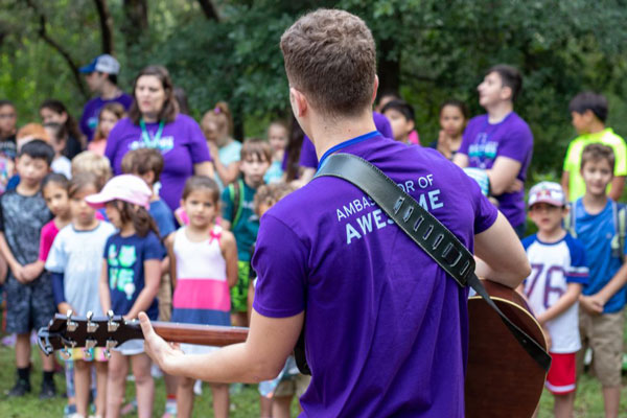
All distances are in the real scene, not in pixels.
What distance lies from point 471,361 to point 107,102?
6566mm

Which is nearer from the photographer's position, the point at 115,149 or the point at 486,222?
the point at 486,222

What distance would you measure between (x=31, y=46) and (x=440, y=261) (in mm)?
16398

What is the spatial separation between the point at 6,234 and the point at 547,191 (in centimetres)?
390

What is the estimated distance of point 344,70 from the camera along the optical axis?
2020 mm

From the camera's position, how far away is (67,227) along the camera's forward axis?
5.58m

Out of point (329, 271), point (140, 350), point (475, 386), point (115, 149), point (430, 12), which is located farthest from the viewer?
point (430, 12)

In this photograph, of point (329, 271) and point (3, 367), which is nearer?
point (329, 271)

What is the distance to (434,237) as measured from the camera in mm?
2041

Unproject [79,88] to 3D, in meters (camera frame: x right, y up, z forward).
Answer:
(-3.98, 2.06, 14.10)

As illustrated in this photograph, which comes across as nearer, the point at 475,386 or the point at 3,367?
the point at 475,386

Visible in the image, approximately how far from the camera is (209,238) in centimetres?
512

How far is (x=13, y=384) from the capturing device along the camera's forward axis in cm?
648

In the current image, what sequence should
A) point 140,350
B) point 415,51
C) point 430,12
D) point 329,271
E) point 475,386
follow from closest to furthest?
1. point 329,271
2. point 475,386
3. point 140,350
4. point 430,12
5. point 415,51

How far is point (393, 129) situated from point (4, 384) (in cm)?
370

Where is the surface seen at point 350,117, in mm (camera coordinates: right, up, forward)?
(94, 232, 2098)

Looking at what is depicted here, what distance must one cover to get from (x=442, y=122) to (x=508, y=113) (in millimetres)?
1903

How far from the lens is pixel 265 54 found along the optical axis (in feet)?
29.0

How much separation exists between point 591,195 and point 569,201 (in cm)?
135

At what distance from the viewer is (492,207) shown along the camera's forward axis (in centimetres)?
230

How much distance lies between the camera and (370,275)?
1.97 meters

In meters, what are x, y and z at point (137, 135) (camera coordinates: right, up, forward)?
(-1.29, 0.54, 6.04)

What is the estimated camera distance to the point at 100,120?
7.64m
